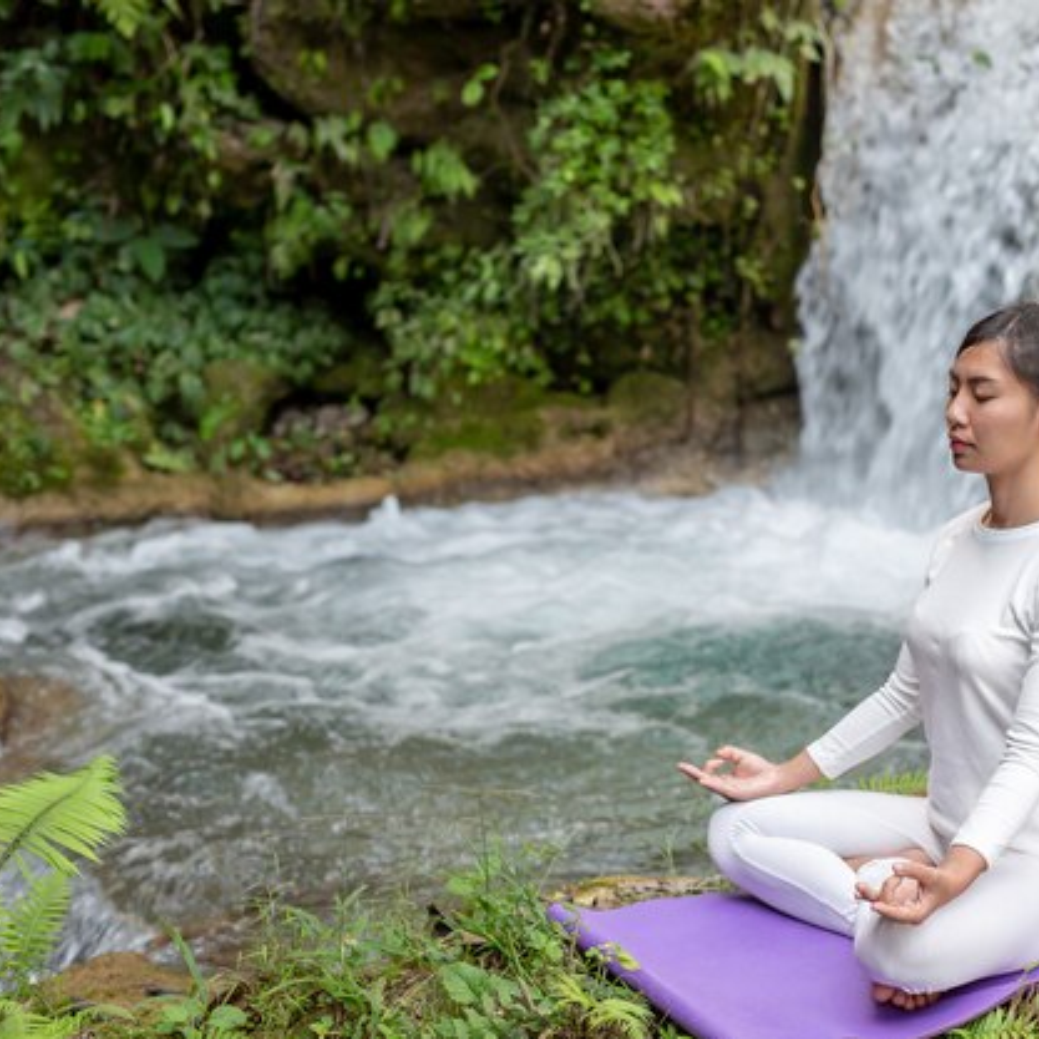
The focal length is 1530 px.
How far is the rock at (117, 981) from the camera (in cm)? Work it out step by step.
Edges: (44, 984), (189, 984)
Actual span ≈ 36.1 cm
Apparent span = 189 - 44 = 145 px
Depth = focal length · actual span / apparent span = 1530 · 36.1 / 145 = 380.9 cm
